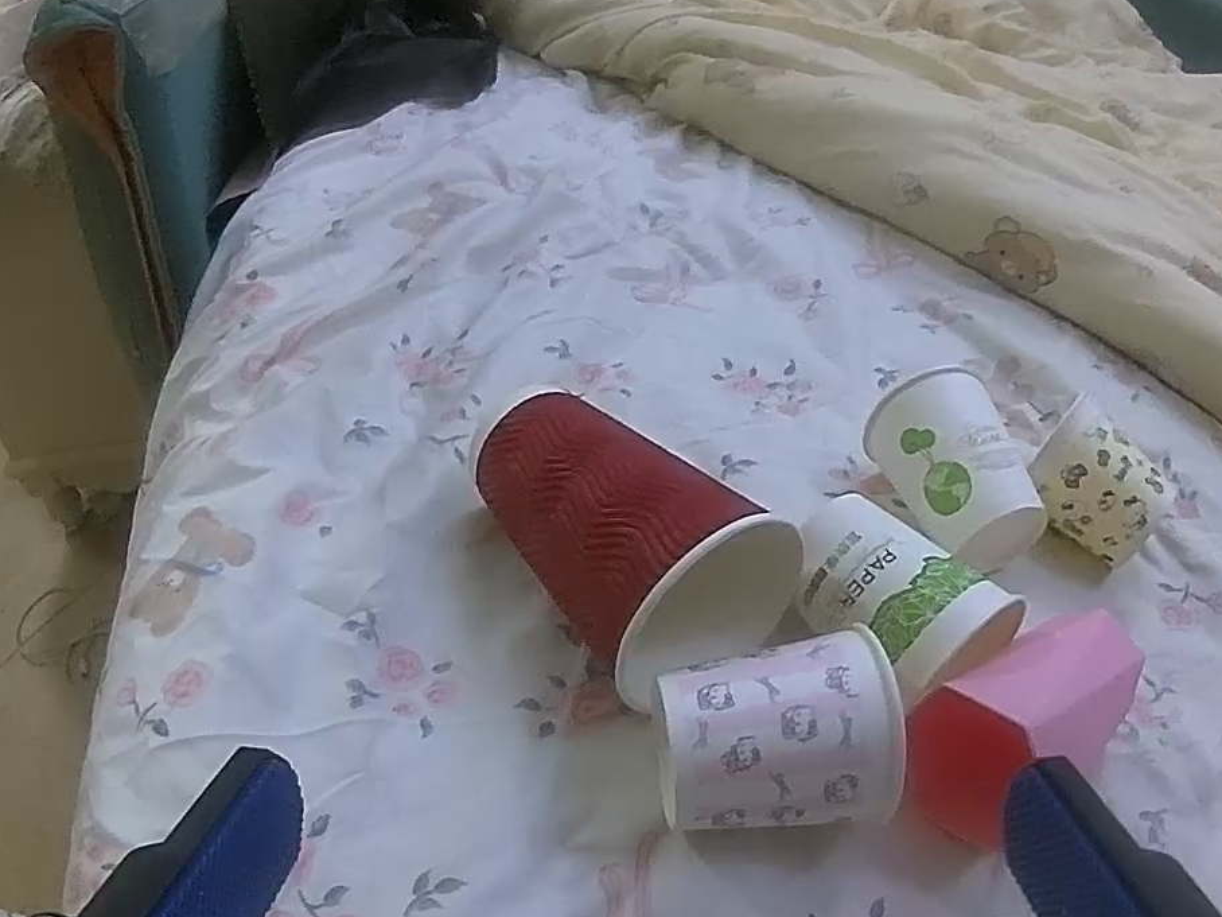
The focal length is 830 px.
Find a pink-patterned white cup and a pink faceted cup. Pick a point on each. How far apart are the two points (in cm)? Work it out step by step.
Pink-patterned white cup: at (781, 730), depth: about 24.1 cm
Pink faceted cup: at (1030, 723), depth: about 24.3 cm
Offset in the image plane: about 8.4 cm
Depth offset = 24.3 - 24.1 = 0.2 cm
Distance = sqrt(offset in the image plane^2 + depth offset^2) = sqrt(8.4^2 + 0.2^2) = 8.4 cm
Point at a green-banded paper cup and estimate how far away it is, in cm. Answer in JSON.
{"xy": [895, 582], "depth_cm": 28.9}
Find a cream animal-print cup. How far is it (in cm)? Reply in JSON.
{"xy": [1097, 488], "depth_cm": 35.6}
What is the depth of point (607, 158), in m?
0.62
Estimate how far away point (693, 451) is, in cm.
40.9
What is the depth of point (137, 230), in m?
0.41
